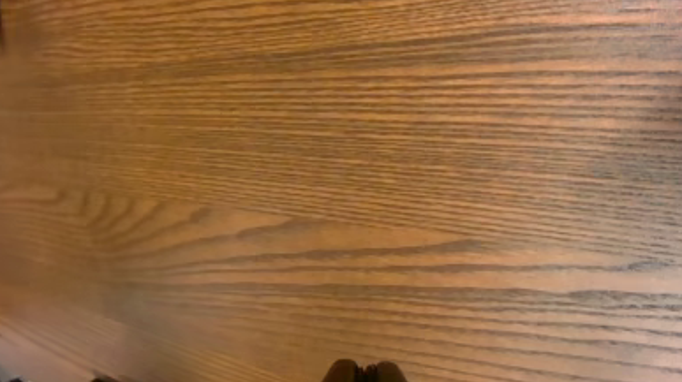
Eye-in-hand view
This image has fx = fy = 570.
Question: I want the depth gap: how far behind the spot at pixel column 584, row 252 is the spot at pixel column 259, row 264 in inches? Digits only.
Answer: 5.0

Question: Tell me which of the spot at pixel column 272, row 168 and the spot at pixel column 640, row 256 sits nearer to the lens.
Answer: spot at pixel column 640, row 256

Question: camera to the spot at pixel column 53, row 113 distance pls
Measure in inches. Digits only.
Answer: 17.1

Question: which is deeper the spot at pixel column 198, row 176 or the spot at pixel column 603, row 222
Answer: spot at pixel column 198, row 176

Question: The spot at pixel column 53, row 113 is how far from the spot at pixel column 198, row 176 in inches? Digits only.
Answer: 6.1

